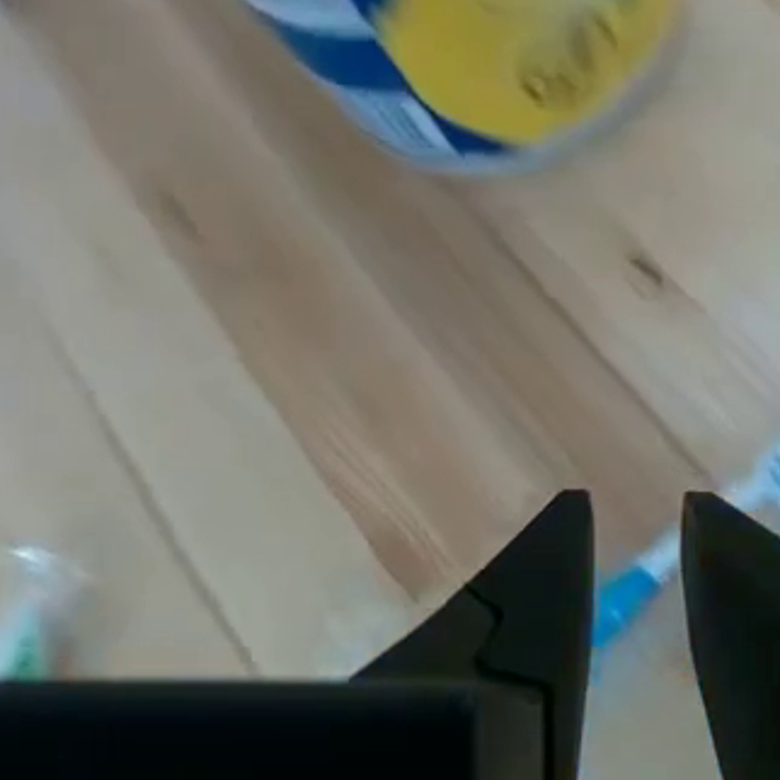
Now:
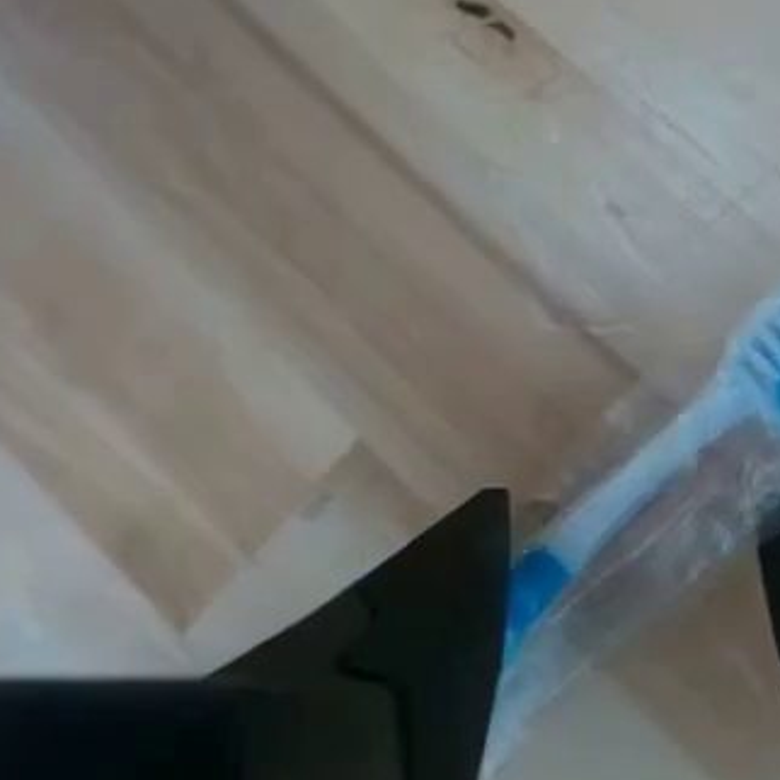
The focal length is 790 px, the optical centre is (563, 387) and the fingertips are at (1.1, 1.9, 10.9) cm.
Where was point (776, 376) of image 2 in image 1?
out of view
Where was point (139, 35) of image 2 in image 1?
[452, 263]
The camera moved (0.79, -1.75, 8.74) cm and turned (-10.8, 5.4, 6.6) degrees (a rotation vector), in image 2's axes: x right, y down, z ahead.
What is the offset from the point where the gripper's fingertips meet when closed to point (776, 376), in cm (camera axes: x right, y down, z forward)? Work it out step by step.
Same point in image 1: out of view, so can't triangulate
Estimated depth ≈ 10.3 cm
Right of the camera = (x − centre x) × depth / focal length = (776 − 563) × 10.3 / 790 = 2.8 cm
Down from the camera = (y − centre y) × depth / focal length = (376 − 387) × 10.3 / 790 = -0.1 cm
Offset = (right, down, depth) − fingertips = (2.8, -0.1, 10.3) − (1.1, 1.9, 10.9) = (1.7, -2.0, -0.6) cm
Would the fingertips close on that exact spot? no
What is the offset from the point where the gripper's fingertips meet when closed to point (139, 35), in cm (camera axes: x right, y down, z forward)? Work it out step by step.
Same point in image 1: (452, 263)
Lens distortion: small
Without the rotation = (452, 263) rotated by (10.8, -5.4, -6.6) degrees = (344, 119)
Disparity in x = 344 − 139 = 205 px
Pixels from centre = 344 − 563 = -219 px
Depth = (focal length × move right − pixels from centre × move ahead) / disparity = (790 × 0.79 − (-219) × 8.74) / 205 = (624.1 − (-1914.06)) / 205 = 2538.16 / 205 = 12.4 cm
Right of the camera = (x − centre x) × depth / focal length = (139 − 563) × 12.4 / 790 = -6.7 cm
Down from the camera = (y − centre y) × depth / focal length = (35 − 387) × 12.4 / 790 = -5.5 cm
Offset = (right, down, depth) − fingertips = (-6.7, -5.5, 12.4) − (1.1, 1.9, 10.9) = (-7.8, -7.4, 1.5) cm
Would the fingertips close on that exact spot? no
